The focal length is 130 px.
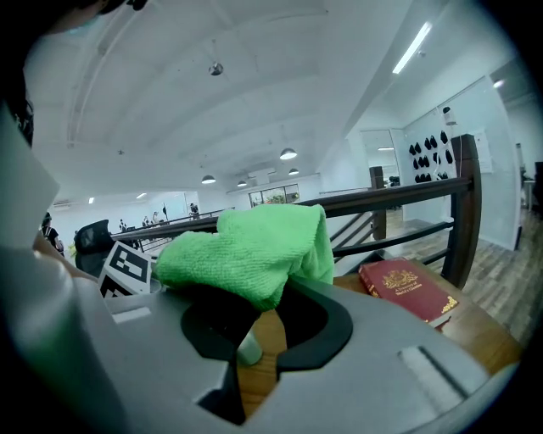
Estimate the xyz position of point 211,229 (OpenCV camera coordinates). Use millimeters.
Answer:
(-291, 79, 574)

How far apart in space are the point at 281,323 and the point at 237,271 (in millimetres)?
340

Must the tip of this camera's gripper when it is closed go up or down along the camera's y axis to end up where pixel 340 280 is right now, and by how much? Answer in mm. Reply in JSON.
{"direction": "down", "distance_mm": 185}

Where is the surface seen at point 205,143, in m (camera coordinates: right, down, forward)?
(-2.162, -2.233, 3.575)

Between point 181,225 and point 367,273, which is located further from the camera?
point 181,225

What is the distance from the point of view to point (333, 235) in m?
1.825

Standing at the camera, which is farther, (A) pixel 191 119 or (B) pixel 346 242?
(A) pixel 191 119

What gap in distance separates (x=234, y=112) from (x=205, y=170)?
3.153 m

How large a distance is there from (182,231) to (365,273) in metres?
0.845

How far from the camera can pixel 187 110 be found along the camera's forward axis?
216.6cm

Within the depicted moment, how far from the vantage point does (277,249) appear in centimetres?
7.3

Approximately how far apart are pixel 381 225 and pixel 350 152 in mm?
1782

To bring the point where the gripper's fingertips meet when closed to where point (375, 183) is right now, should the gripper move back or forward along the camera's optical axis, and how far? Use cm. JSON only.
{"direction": "forward", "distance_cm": 144.4}

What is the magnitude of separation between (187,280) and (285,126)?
443.1 centimetres

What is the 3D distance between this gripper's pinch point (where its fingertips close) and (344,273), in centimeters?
215.8

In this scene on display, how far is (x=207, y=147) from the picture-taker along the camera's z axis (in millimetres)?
3772

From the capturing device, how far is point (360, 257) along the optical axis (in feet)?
5.522

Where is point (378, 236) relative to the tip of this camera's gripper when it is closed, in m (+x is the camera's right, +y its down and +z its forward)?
(1.644, 0.322, 1.525)

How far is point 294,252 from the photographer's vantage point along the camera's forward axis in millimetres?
75

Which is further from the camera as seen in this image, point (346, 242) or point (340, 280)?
point (346, 242)

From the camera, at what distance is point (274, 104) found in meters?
2.642

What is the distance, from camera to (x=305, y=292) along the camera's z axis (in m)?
0.070

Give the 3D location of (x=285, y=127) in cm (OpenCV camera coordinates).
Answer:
(39.9, -266.7, 357.0)

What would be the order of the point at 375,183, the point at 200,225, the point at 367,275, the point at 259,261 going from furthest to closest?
the point at 375,183
the point at 200,225
the point at 367,275
the point at 259,261

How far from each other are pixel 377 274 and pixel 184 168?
5881 mm

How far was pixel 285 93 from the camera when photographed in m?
2.335

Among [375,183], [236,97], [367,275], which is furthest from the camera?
[236,97]
